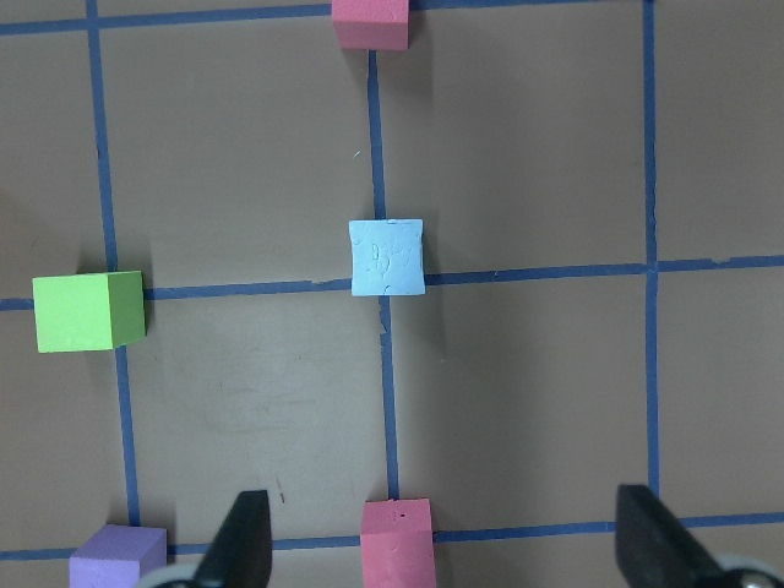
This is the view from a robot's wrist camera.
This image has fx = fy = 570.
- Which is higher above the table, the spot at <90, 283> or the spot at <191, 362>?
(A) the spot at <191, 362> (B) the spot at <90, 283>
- B
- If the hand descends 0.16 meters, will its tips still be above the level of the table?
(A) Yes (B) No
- A
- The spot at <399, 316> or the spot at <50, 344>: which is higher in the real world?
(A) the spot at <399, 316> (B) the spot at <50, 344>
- B
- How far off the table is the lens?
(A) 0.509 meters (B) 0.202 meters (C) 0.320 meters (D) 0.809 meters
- A
